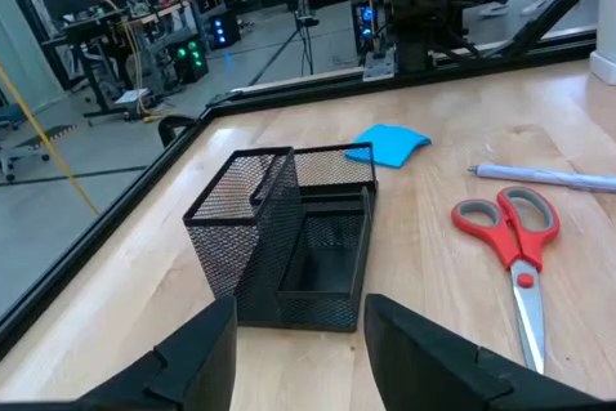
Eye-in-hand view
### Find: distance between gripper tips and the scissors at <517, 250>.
26.9 cm

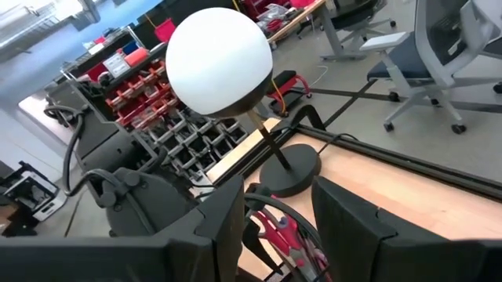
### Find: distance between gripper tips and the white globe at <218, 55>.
34.5 cm

